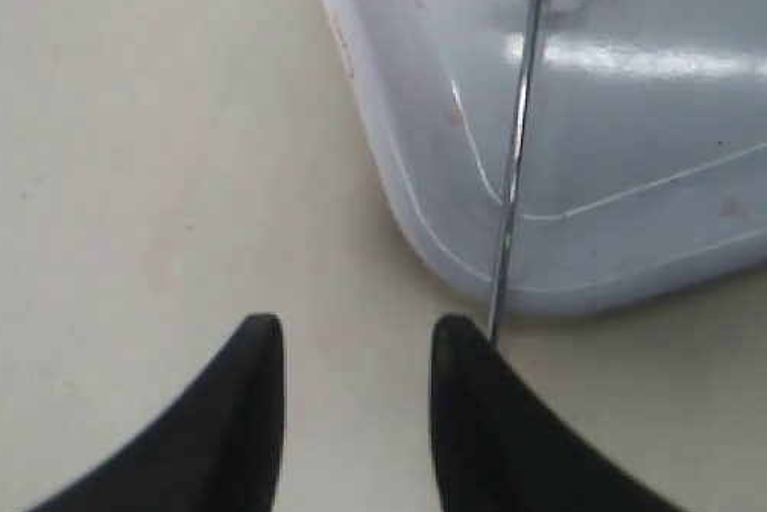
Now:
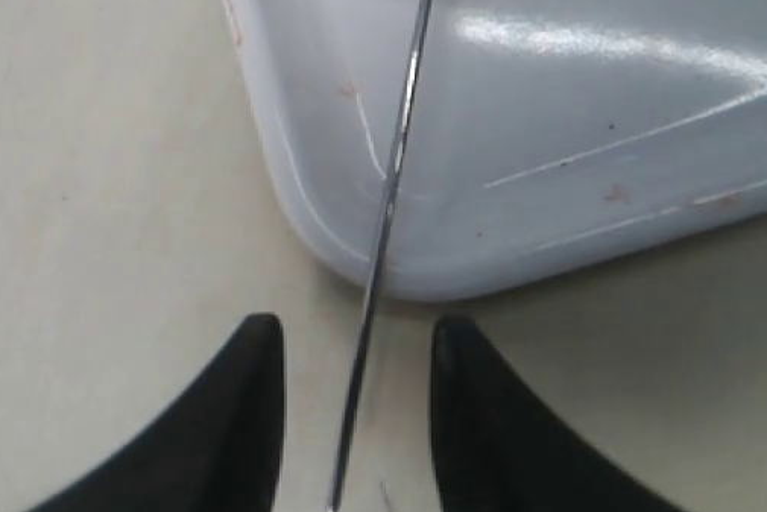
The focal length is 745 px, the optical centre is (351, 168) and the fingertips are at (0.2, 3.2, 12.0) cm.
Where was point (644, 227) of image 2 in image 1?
[764, 239]
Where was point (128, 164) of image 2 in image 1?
[247, 193]
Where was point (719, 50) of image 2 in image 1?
out of view
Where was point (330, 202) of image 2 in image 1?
[448, 225]
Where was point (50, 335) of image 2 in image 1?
[181, 357]
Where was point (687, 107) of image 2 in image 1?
out of view
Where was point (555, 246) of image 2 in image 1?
[676, 261]
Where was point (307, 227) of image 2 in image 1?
[428, 249]
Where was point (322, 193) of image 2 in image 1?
[440, 217]
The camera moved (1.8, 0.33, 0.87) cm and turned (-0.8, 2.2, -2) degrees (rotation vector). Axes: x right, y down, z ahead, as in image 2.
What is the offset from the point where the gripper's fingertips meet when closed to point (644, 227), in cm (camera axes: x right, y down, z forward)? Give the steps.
In image 1: (764, 239)
Lens distortion: small
With the camera's turn undone = (764, 239) rotated by (0.8, -2.2, 2) degrees = (724, 241)
Parallax in x = 724 - 644 = 80 px
Pixels from centre = 724 - 351 = 373 px
Depth = (focal length × move right - pixels from centre × move ahead) / parallax = (745 × 1.8 - 373 × 0.87) / 80 = (1341 - 324.51) / 80 = 1016.49 / 80 = 12.7 cm
Right of the camera = (x - centre x) × depth / focal length = (644 - 351) × 12.7 / 745 = 5.0 cm
Down from the camera = (y - centre y) × depth / focal length = (227 - 168) × 12.7 / 745 = 1.0 cm
From the fingertips = (right, down, depth) - fingertips = (5.0, 1.0, 12.7) - (0.2, 3.2, 12.0) = (4.8, -2.2, 0.7) cm
Between the fingers? no
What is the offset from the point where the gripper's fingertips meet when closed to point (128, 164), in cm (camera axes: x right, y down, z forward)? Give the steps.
In image 1: (247, 193)
Lens distortion: small
With the camera's turn undone = (247, 193) rotated by (0.8, -2.2, 2) degrees = (217, 179)
Parallax in x = 217 - 128 = 89 px
Pixels from centre = 217 - 351 = -134 px
Depth = (focal length × move right - pixels from centre × move ahead) / parallax = (745 × 1.8 - (-134) × 0.87) / 89 = (1341 - (-116.58)) / 89 = 1457.58 / 89 = 16.4 cm
Right of the camera = (x - centre x) × depth / focal length = (128 - 351) × 16.4 / 745 = -4.9 cm
Down from the camera = (y - centre y) × depth / focal length = (164 - 168) × 16.4 / 745 = -0.1 cm
From the fingertips = (right, down, depth) - fingertips = (-4.9, -0.1, 16.4) - (0.2, 3.2, 12.0) = (-5.1, -3.3, 4.4) cm
Between the fingers? no
